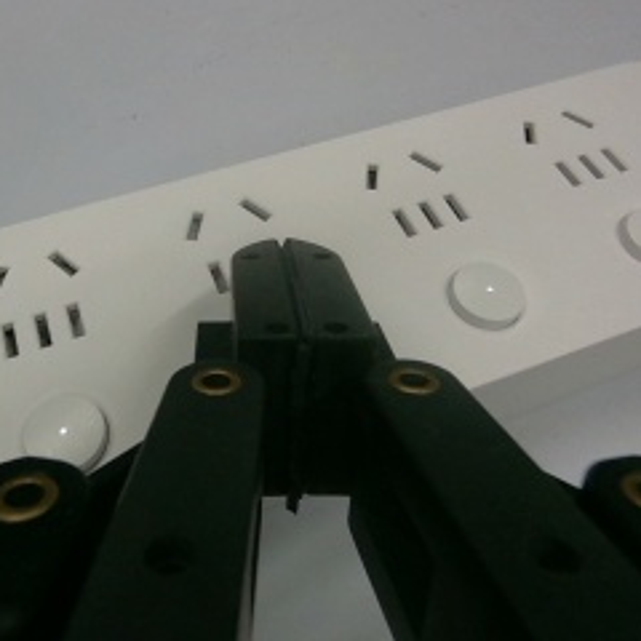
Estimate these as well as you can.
If a grasp were aimed at the exact centre of this view, on which side of the power strip would the gripper close, left or right? Return JSON.
Answer: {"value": "left"}
To slip past the round button at pixel [487, 289] without contact, should the gripper travel along the left or right part of the frame? Return JSON.
Answer: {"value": "left"}
